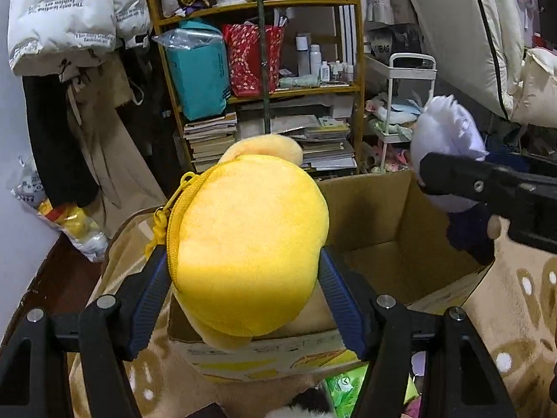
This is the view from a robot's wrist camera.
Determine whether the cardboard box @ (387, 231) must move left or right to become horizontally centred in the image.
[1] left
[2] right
1

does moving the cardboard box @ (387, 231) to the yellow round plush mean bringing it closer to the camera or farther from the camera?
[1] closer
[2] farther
1

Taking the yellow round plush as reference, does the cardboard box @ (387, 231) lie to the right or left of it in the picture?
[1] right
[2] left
1

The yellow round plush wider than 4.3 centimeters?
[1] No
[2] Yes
2

